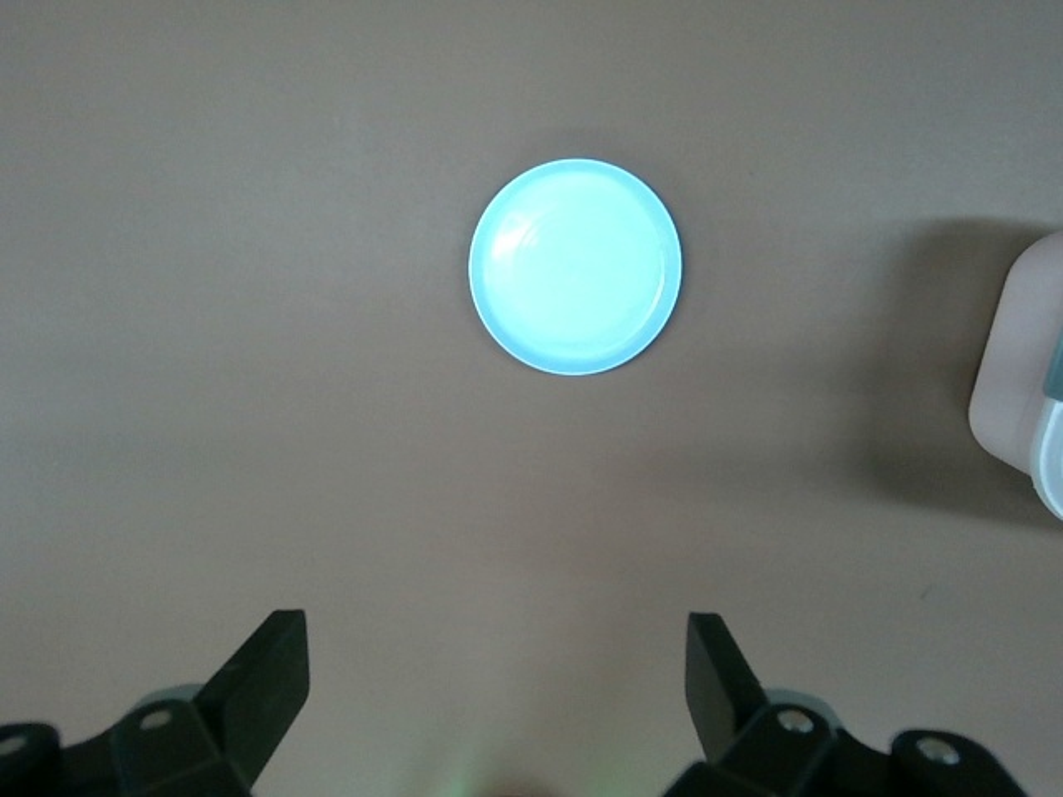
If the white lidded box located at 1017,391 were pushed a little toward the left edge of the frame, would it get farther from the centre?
No.
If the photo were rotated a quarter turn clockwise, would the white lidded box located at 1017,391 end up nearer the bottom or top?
Bottom.
